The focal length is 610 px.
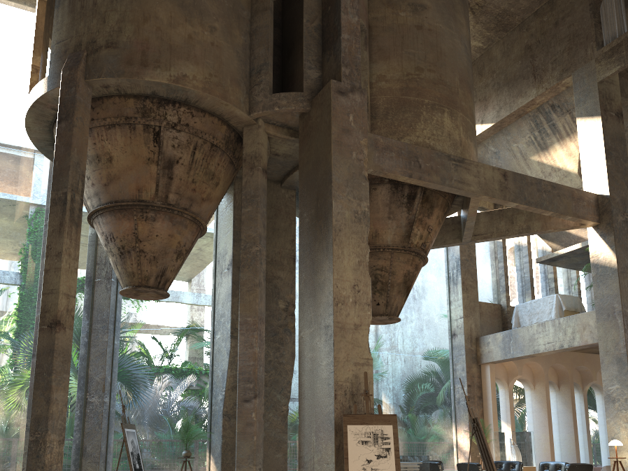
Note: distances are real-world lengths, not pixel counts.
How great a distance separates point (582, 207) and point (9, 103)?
2296 cm

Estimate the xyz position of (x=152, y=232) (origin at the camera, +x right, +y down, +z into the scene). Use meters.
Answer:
(-2.59, -0.04, 9.90)

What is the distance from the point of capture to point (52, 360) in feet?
25.5

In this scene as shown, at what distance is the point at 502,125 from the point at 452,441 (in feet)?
141

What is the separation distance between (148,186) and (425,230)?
5364 mm

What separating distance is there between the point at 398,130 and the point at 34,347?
24.7 ft

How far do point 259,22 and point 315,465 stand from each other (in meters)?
7.16

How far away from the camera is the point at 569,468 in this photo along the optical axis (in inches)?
365

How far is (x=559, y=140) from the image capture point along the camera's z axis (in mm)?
15740

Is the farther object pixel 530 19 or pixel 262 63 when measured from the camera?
pixel 530 19

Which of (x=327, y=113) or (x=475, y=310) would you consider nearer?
(x=327, y=113)

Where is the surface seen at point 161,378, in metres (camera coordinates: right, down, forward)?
(-10.79, 10.05, 42.28)

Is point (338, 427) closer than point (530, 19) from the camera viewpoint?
Yes

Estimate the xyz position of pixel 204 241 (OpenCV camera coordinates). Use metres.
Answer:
(-9.04, 0.49, 51.11)

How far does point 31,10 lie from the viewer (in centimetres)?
4207

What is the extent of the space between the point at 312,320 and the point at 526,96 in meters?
9.70

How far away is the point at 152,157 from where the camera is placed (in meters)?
9.78

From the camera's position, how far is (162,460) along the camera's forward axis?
3860 centimetres

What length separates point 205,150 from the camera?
10201 millimetres

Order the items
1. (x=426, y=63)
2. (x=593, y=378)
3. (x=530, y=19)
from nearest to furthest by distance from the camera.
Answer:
(x=426, y=63), (x=530, y=19), (x=593, y=378)

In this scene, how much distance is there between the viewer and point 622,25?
14.0 metres

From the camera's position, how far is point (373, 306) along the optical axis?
39.5 feet

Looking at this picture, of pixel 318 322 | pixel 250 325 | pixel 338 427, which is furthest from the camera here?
pixel 250 325
